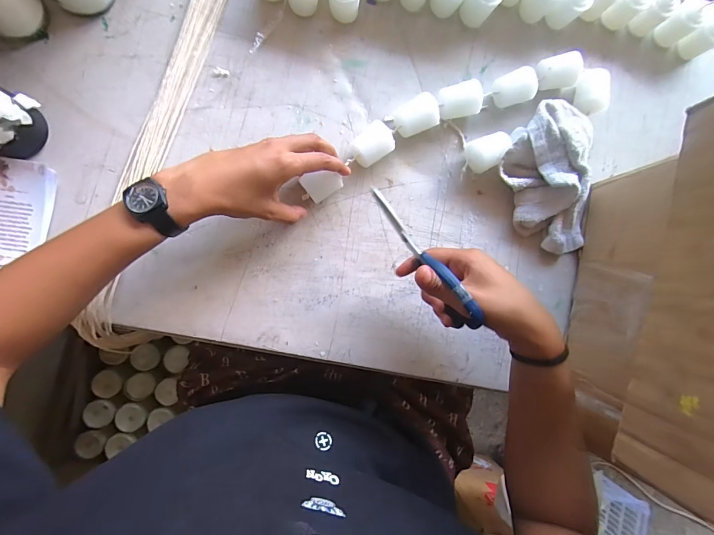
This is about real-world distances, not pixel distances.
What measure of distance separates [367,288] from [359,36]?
1.015 ft

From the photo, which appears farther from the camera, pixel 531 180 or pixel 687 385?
pixel 531 180

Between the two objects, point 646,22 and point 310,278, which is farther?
point 646,22

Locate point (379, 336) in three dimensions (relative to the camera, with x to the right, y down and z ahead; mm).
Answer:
(26, 82, 417)

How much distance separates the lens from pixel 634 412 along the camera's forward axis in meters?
0.28

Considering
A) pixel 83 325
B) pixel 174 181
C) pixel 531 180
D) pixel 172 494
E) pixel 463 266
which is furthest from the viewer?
pixel 531 180

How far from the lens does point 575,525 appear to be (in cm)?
33.6

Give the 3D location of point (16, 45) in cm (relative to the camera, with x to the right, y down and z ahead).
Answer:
(-36.8, -24.0, 38.2)

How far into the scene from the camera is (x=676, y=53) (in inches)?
19.38

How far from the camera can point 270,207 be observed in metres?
0.34

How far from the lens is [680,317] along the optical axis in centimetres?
26.2

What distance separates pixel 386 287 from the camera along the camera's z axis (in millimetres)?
425

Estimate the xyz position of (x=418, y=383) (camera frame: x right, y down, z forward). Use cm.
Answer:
(8.8, 16.6, 50.6)

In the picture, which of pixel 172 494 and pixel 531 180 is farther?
pixel 531 180

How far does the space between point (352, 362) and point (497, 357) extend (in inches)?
7.20

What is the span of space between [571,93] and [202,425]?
0.59 metres

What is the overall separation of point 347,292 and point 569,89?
15.56 inches

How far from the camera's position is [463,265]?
339mm

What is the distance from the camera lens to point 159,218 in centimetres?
29.5

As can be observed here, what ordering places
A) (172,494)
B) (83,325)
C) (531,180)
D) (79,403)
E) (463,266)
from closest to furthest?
(172,494), (463,266), (83,325), (531,180), (79,403)

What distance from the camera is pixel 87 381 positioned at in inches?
34.49

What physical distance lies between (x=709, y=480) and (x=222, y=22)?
23.50 inches

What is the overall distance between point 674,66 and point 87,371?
50.83 inches
